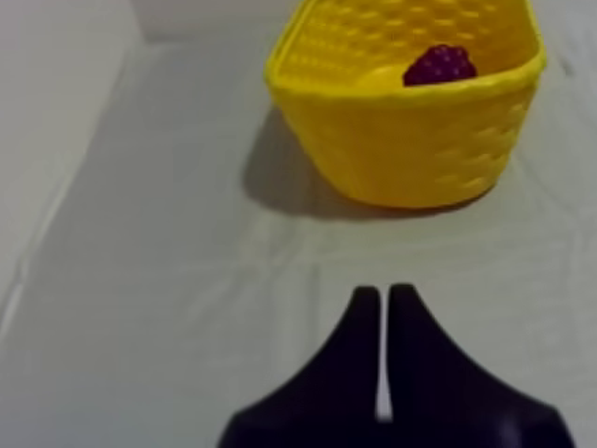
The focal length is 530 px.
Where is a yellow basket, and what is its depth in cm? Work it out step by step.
Position in the image: (409, 145)
Opposite edges: (269, 85), (536, 85)
Apparent size = 536 - 269 = 267 px
Actual size ≈ 17.3 cm
Distance from the camera = focal length * actual size / apparent size = 530 * 17.3 / 267 = 34.3 cm
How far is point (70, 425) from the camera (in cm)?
29.3
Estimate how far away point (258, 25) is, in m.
0.672
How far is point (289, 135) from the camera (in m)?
0.487
